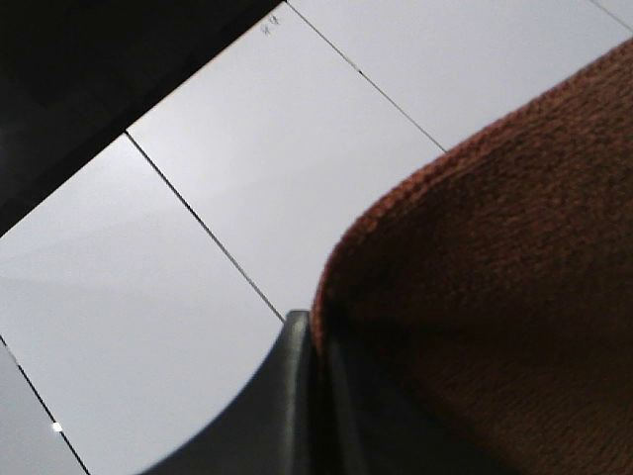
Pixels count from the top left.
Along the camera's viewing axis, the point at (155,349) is 78.1 cm out.
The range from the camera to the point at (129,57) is 241.6 cm.
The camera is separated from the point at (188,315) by 78.9 cm.
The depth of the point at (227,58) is 92.2 cm.
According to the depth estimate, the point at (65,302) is 82.6 cm from the camera.
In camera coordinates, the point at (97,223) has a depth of 85.9 cm.
